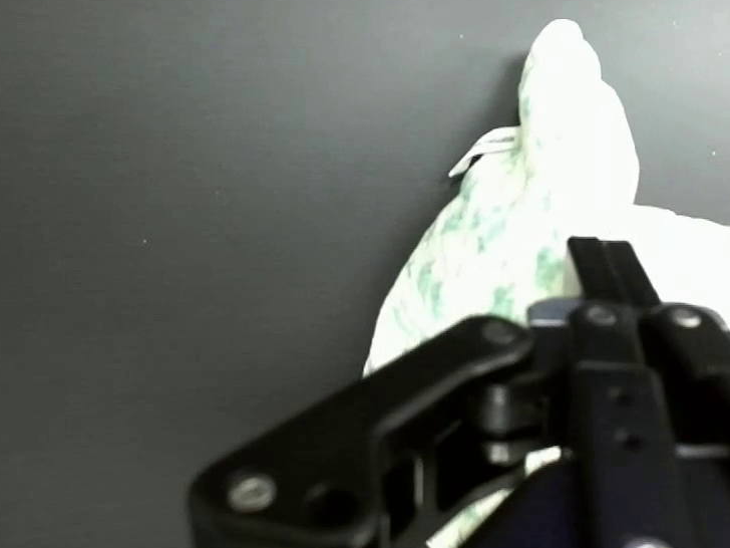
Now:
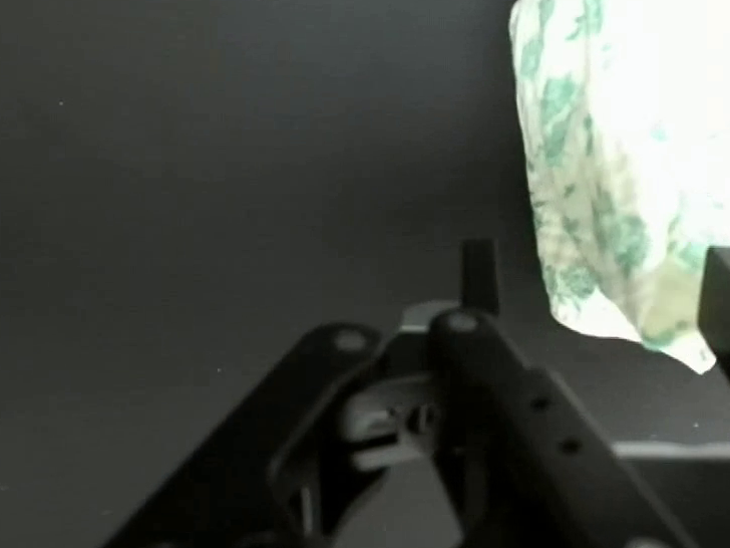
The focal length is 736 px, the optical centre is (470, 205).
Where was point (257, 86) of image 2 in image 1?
[117, 319]
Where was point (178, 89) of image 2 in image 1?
[43, 308]
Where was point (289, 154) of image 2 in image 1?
[128, 384]
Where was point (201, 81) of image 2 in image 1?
[66, 305]
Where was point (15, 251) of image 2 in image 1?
out of view
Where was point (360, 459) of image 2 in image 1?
on the gripper
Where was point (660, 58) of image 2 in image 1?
hidden
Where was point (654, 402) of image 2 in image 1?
out of view
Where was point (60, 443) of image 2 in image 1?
out of view
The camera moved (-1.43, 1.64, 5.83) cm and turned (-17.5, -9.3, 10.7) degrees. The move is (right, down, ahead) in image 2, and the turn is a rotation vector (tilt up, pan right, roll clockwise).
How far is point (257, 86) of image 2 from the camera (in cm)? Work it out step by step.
Match in image 1: (117, 319)
Lens distortion: small
Without the rotation = (117, 319) rotated by (17.5, 9.3, -10.7) degrees = (262, 142)
Disparity in y = 142 - 86 = 56 px
Pixels from centre = 142 - 205 = -63 px
Depth = (focal length * move down - pixels from centre * move ahead) / disparity = (736 * 1.64 - (-63) * 5.83) / 56 = (1207.04 - (-367.29)) / 56 = 1574.33 / 56 = 28.1 cm
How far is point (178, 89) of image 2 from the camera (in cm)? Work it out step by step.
Match in image 1: (43, 308)
Lens distortion: small
Without the rotation = (43, 308) rotated by (17.5, 9.3, -10.7) degrees = (197, 144)
Disparity in y = 144 - 89 = 55 px
Pixels from centre = 144 - 205 = -61 px
Depth = (focal length * move down - pixels from centre * move ahead) / disparity = (736 * 1.64 - (-61) * 5.83) / 55 = (1207.04 - (-355.63)) / 55 = 1562.67 / 55 = 28.4 cm
